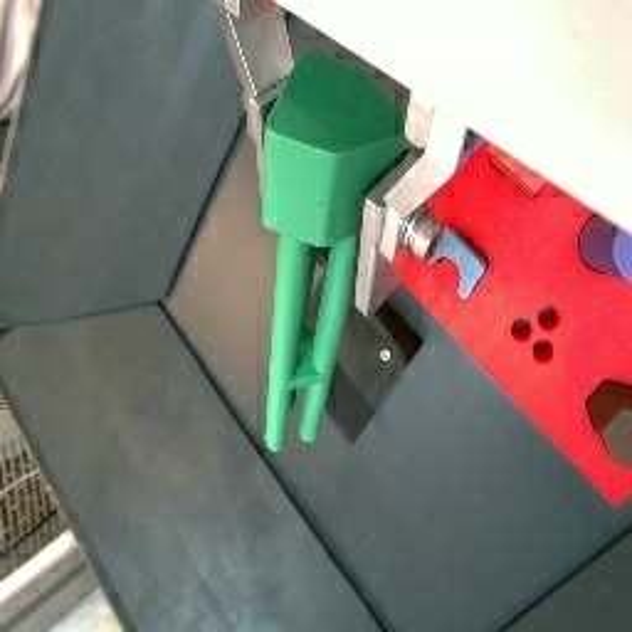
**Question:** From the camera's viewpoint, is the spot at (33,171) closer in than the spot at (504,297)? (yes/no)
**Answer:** no

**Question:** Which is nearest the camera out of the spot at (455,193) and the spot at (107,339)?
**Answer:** the spot at (455,193)

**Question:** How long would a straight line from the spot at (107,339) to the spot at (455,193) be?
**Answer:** ~46.6 cm

